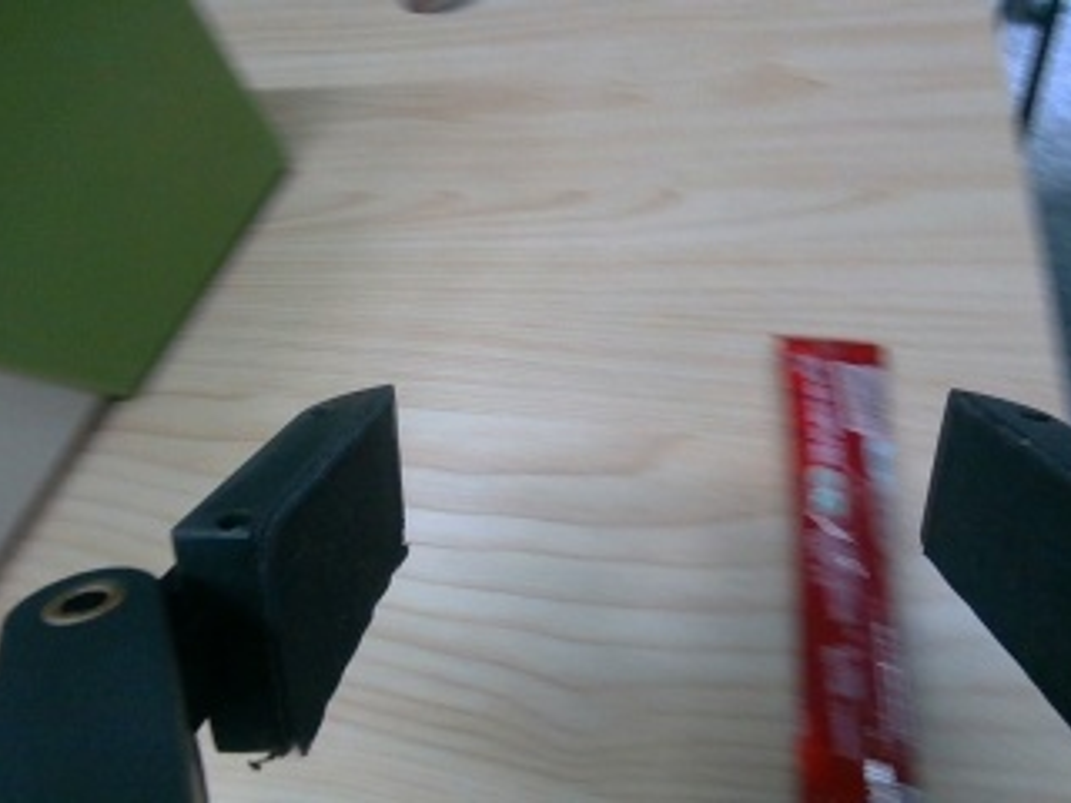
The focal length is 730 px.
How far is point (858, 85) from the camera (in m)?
0.262
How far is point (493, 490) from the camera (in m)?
0.188
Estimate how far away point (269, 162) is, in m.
0.281
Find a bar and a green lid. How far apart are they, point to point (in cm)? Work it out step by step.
Bar: pixel (845, 553), depth: about 15.5 cm
Green lid: pixel (31, 185), depth: about 19.4 cm
Offset across the image: about 22.4 cm
Depth offset = 19.4 - 15.5 = 3.9 cm
Total distance = sqrt(offset across the image^2 + depth offset^2) = sqrt(22.4^2 + 3.9^2) = 22.7 cm
